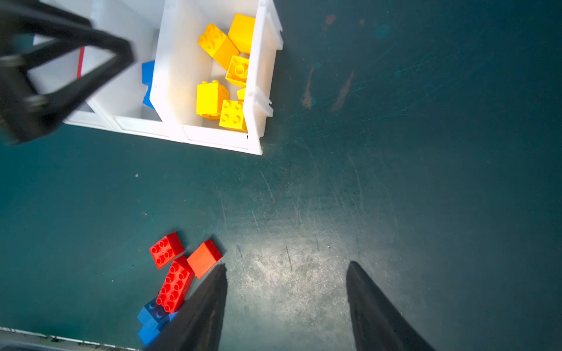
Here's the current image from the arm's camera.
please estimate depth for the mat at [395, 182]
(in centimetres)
24.0 cm from the camera.

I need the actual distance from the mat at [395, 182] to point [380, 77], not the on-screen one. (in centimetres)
12.4 cm

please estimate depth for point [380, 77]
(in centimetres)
About 25.0 cm from the camera.

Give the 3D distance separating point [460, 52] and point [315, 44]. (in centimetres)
Roughly 17.2 cm.

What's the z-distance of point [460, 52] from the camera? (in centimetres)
I'd say 23.0 cm.

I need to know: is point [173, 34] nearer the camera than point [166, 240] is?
yes

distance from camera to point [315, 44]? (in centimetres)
Close to 27.1 cm.

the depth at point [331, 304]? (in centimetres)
About 25.0 cm from the camera.

